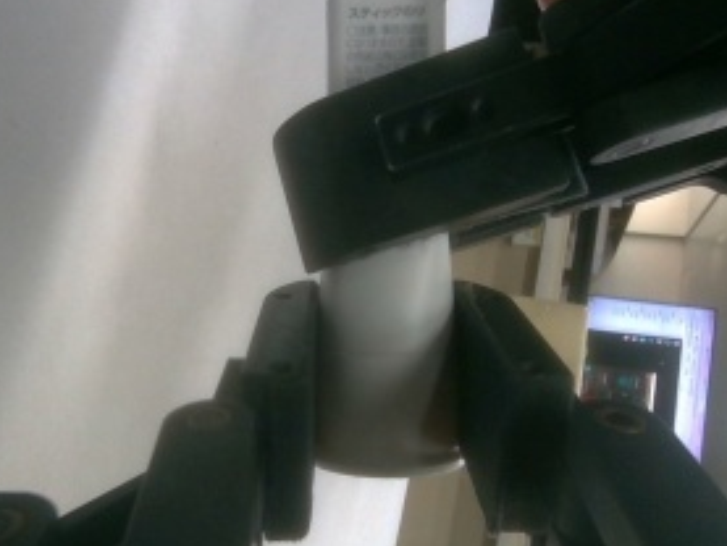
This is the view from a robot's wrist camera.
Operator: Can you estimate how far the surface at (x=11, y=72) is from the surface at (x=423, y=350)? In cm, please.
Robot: 9.2
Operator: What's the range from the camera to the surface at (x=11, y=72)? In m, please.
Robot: 0.104
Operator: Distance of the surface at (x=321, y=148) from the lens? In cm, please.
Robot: 7.1
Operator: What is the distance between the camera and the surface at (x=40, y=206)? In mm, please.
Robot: 112
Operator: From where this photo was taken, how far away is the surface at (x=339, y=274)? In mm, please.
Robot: 81
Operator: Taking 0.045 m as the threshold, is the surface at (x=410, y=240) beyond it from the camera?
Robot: yep
